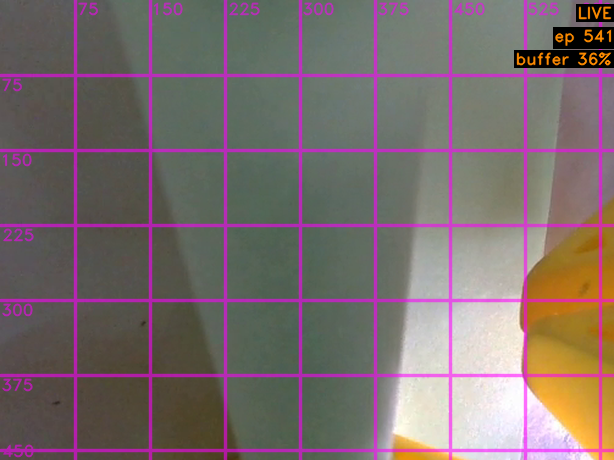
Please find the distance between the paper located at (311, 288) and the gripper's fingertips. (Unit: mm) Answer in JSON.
{"estimate_mm": 42}

